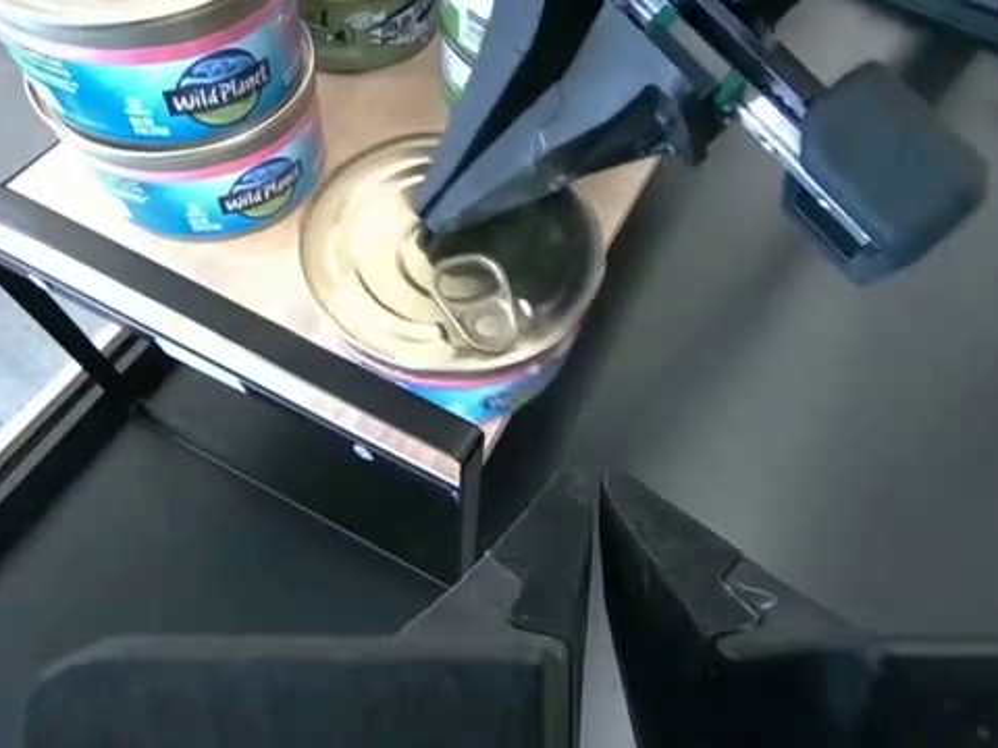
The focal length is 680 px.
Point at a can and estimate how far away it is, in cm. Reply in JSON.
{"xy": [456, 323], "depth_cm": 19.2}
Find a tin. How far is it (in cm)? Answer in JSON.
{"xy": [211, 190], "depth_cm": 21.4}
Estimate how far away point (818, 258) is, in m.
0.459
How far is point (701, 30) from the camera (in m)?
0.158
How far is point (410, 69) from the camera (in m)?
0.286
